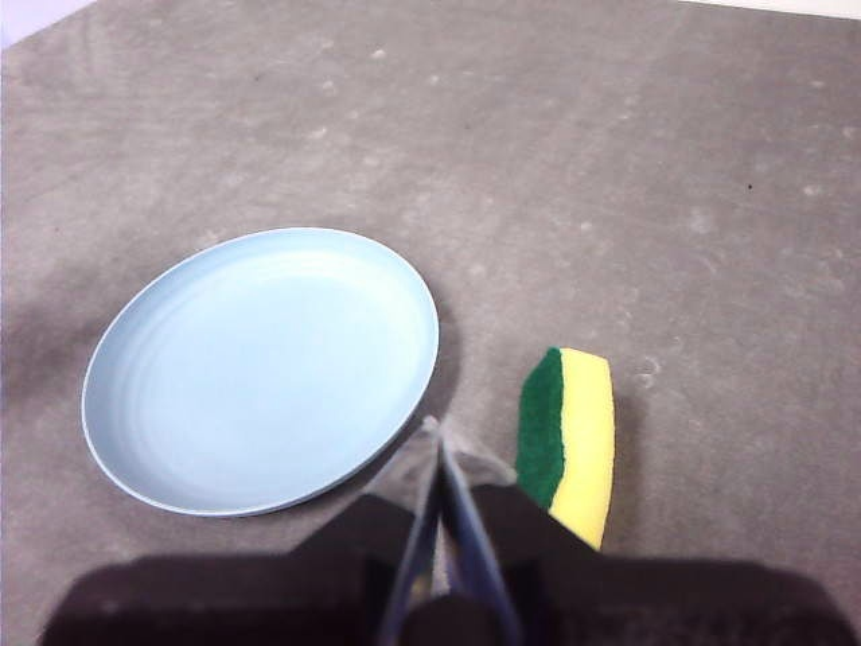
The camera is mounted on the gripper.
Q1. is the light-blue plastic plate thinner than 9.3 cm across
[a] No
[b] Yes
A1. [a] No

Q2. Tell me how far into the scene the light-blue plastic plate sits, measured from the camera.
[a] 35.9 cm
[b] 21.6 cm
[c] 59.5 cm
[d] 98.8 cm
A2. [a] 35.9 cm

